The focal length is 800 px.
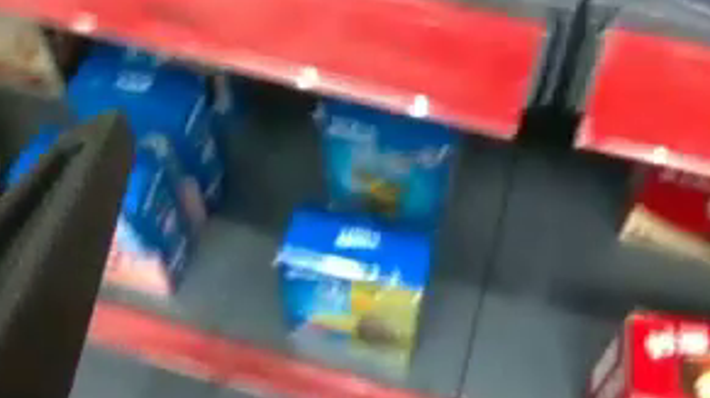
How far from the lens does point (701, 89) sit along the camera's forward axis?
25.0 centimetres

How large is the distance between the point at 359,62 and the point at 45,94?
0.523 m

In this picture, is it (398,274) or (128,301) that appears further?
(128,301)

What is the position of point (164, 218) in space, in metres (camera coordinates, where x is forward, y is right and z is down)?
(0.600, -0.140, 0.014)

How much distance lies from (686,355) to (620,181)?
0.696 ft

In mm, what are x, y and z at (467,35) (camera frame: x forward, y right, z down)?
(257, 37, -53)

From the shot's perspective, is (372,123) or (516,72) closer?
(516,72)

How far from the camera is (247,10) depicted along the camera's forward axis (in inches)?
10.82

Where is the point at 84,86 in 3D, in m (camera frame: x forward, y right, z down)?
(0.613, -0.206, -0.086)

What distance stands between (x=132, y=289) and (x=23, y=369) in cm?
58.3

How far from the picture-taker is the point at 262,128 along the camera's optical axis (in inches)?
28.47

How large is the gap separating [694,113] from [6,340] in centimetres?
22.8

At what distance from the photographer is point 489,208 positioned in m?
0.678

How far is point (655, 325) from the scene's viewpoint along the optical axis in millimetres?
516

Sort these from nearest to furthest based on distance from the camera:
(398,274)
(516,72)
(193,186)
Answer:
(516,72) → (398,274) → (193,186)

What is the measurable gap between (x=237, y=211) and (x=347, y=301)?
170 millimetres

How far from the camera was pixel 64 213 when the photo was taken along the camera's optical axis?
9.9 centimetres

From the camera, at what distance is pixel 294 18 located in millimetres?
271

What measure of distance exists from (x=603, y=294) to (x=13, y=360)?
602mm

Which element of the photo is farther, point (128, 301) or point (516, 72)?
point (128, 301)

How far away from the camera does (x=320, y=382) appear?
0.621 meters

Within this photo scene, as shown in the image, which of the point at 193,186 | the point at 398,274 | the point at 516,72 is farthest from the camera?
the point at 193,186

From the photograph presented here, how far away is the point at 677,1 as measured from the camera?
0.249m
